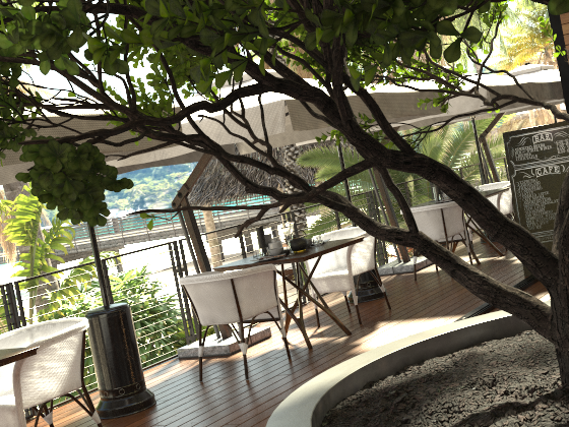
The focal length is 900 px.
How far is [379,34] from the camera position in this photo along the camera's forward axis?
0.87m

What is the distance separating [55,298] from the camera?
13.1 meters

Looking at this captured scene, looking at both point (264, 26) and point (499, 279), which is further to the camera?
point (499, 279)

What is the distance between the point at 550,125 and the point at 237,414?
4.60 metres

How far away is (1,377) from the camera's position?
18.0 feet

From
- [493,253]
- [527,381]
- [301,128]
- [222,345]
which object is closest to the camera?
[527,381]

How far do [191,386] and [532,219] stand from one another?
3742mm

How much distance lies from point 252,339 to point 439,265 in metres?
5.87

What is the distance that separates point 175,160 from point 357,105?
2459 mm

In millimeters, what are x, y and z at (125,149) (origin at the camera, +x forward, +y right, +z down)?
(4648, -797, -323)

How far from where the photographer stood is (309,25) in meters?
1.72

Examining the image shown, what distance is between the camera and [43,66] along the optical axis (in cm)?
102

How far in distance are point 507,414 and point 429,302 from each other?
6.40 meters

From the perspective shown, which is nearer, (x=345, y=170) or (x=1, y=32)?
(x=345, y=170)

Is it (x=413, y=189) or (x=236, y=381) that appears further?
(x=413, y=189)

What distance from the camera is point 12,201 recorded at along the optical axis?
13.3 m

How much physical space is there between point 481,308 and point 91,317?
9.90 ft

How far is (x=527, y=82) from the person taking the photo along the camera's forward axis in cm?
945

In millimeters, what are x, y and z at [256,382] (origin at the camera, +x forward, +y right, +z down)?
(6406, -188, 1179)

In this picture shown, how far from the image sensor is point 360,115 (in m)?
2.86

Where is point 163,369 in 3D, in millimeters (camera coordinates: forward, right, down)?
(7616, -986, 1278)

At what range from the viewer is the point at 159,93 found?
268 centimetres

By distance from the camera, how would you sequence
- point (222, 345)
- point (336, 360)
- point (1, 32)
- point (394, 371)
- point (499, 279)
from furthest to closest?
point (499, 279) > point (222, 345) > point (336, 360) > point (394, 371) > point (1, 32)
